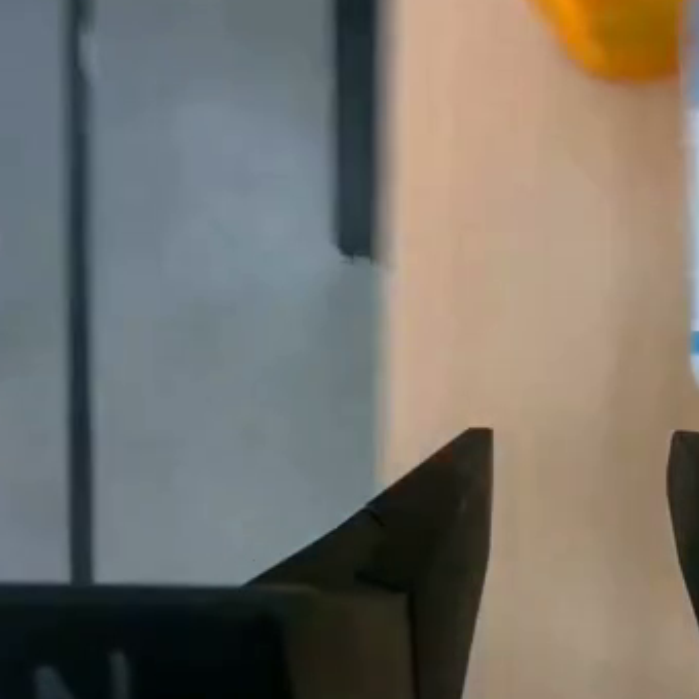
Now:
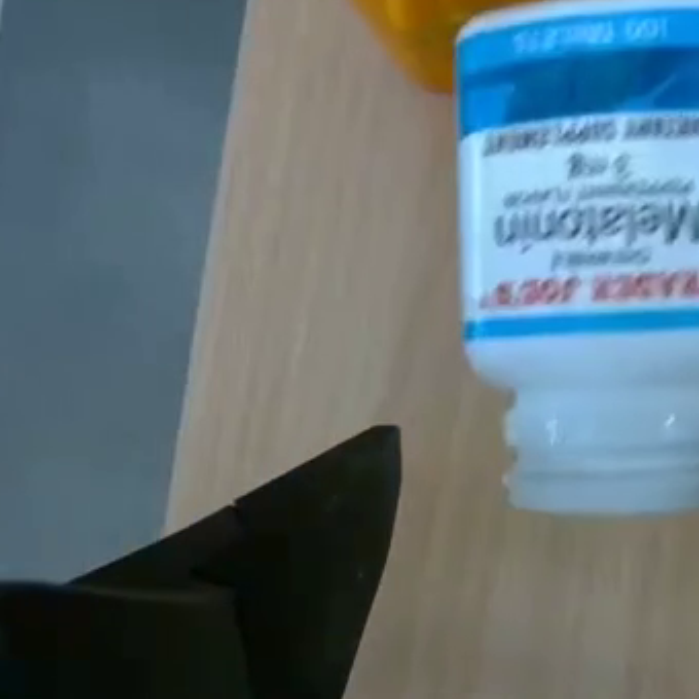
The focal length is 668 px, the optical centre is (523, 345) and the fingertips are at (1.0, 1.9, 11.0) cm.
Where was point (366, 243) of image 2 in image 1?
[555, 250]
